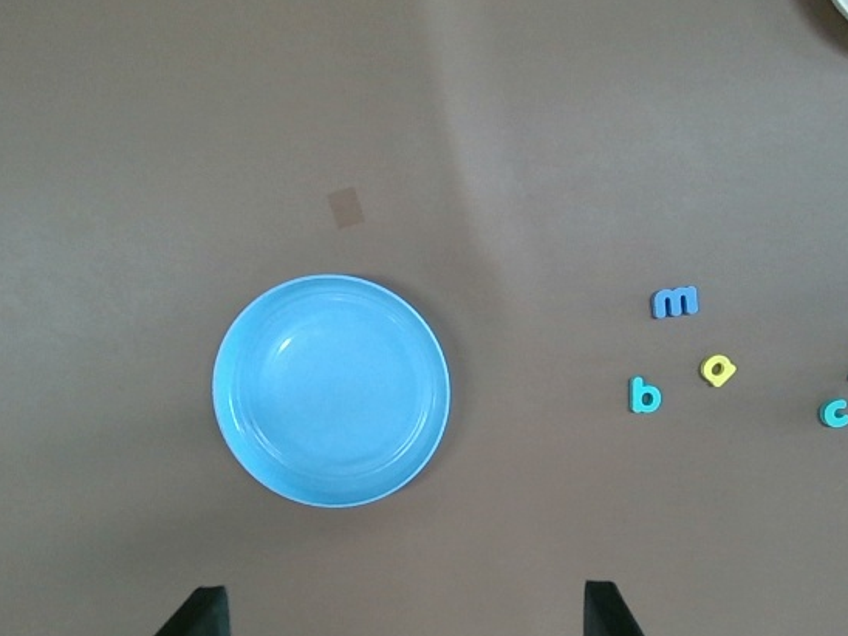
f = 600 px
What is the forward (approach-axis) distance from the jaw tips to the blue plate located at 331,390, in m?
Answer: 0.357 m
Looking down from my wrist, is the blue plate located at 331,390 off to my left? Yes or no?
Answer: Yes
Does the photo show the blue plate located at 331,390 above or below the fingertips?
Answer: Above
